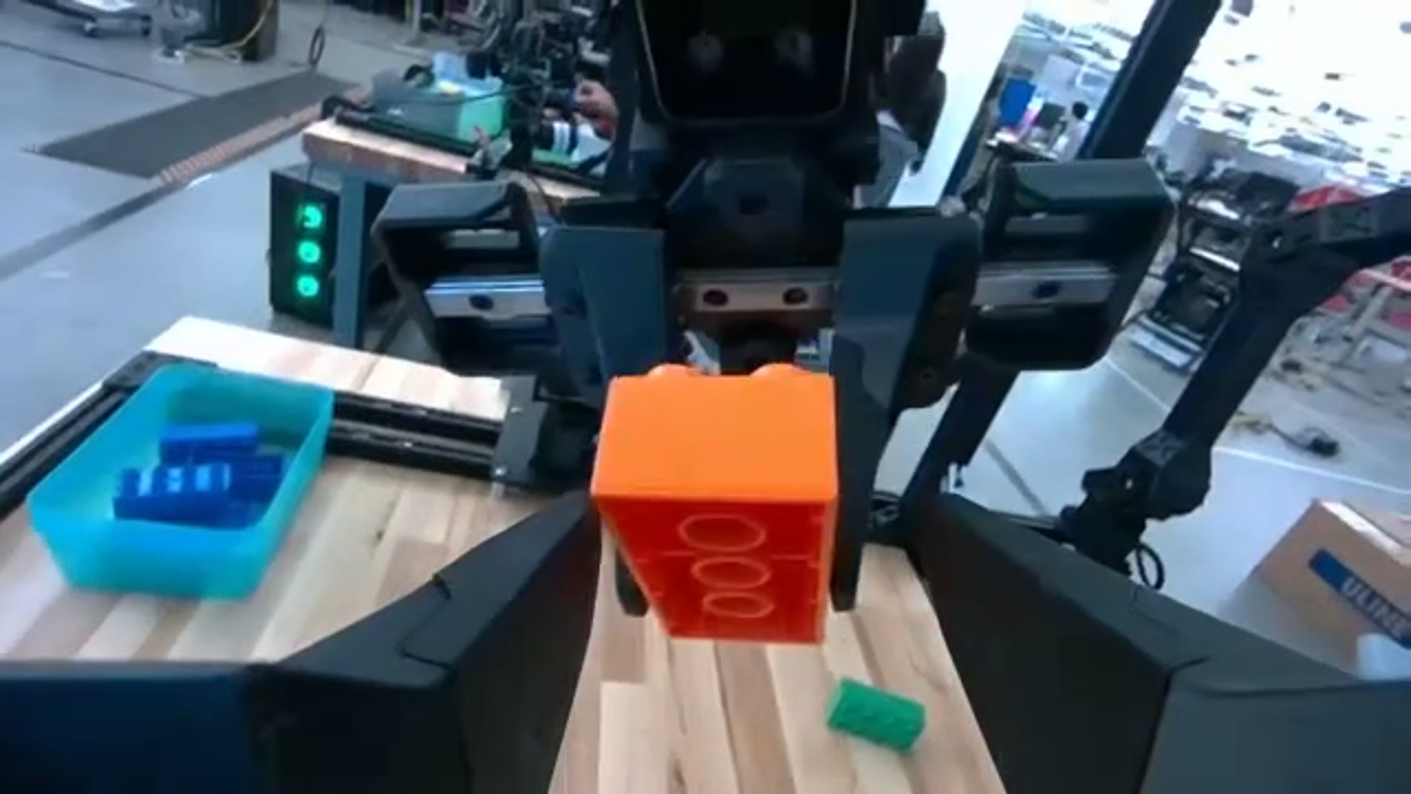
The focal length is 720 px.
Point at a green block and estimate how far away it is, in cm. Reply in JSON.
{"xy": [874, 715], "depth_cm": 51.5}
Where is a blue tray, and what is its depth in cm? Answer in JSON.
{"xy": [115, 554], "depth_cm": 43.9}
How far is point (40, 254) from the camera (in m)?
2.329
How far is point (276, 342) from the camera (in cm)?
73.3
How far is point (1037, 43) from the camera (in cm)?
460.3
